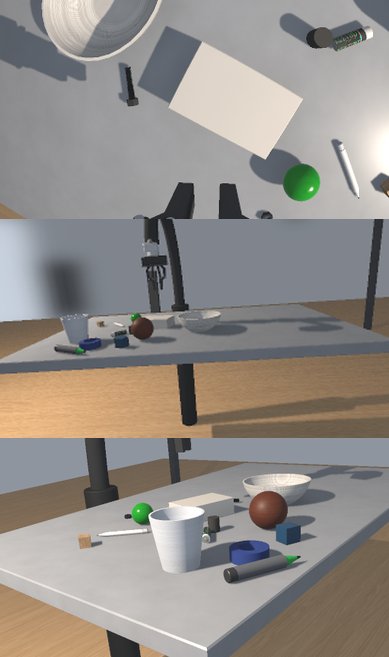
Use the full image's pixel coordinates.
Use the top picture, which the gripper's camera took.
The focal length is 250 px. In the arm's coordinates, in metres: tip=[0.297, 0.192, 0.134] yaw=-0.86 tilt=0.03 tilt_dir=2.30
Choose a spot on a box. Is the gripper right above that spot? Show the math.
Box: at (234, 100)
Spot straight below the gripper: (218, 133)
Offset right in the image: about 0.017 m
Offset up in the image: about 0.042 m
Image right, in the arm's axes = (cos(yaw), sin(yaw)) = (cos(-0.86), sin(-0.86)) = (0.652, -0.758)
Image up, in the arm's axes = (-sin(yaw), cos(yaw)) = (0.758, 0.652)
Move = offset right * image right + offset up * image up = 0.017 * (0.652, -0.758) + 0.042 * (0.758, 0.652) = (0.043, 0.014) m
Target = tip + move = (0.297, 0.192) + (0.043, 0.014) = (0.340, 0.206) m
Length of the move = sqrt(0.043^2 + 0.014^2) = 0.045 m
Lined up (within 0.02 m)? 0.045 >= 0.02, so no
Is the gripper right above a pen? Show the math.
Pen: at (348, 167)
Spot straight below the gripper: (218, 133)
Offset right in the image: about 0.158 m
Offset up in the image: about -0.041 m
Image right, in the arm's axes = (cos(yaw), sin(yaw)) = (cos(-0.86), sin(-0.86)) = (0.652, -0.758)
Image up, in the arm's axes = (-sin(yaw), cos(yaw)) = (0.758, 0.652)
Move = offset right * image right + offset up * image up = 0.158 * (0.652, -0.758) + (-0.041) * (0.758, 0.652) = (0.072, -0.146) m
Target = tip + move = (0.297, 0.192) + (0.072, -0.146) = (0.369, 0.046) m
Length of the move = sqrt(0.072^2 + (-0.146)^2) = 0.163 m
Lined up (within 0.02 m)? 0.163 >= 0.02, so no
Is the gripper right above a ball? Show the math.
Ball: at (301, 182)
Spot straight below the gripper: (218, 133)
Offset right in the image: about 0.088 m
Offset up in the image: about -0.042 m
Image right, in the arm's axes = (cos(yaw), sin(yaw)) = (cos(-0.86), sin(-0.86)) = (0.652, -0.758)
Image up, in the arm's axes = (-sin(yaw), cos(yaw)) = (0.758, 0.652)
Move = offset right * image right + offset up * image up = 0.088 * (0.652, -0.758) + (-0.042) * (0.758, 0.652) = (0.026, -0.094) m
Target = tip + move = (0.297, 0.192) + (0.026, -0.094) = (0.323, 0.098) m
Length of the move = sqrt(0.026^2 + (-0.094)^2) = 0.098 m
Lined up (within 0.02 m)? 0.098 >= 0.02, so no
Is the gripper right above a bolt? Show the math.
Bolt: at (131, 89)
Spot straight below the gripper: (218, 133)
Offset right in the image: about -0.094 m
Offset up in the image: about 0.050 m
Image right, in the arm's axes = (cos(yaw), sin(yaw)) = (cos(-0.86), sin(-0.86)) = (0.652, -0.758)
Image up, in the arm's axes = (-sin(yaw), cos(yaw)) = (0.758, 0.652)
Move = offset right * image right + offset up * image up = -0.094 * (0.652, -0.758) + 0.050 * (0.758, 0.652) = (-0.023, 0.104) m
Target = tip + move = (0.297, 0.192) + (-0.023, 0.104) = (0.274, 0.296) m
Length of the move = sqrt((-0.023)^2 + 0.104^2) = 0.107 m
Lined up (within 0.02 m)? 0.107 >= 0.02, so no
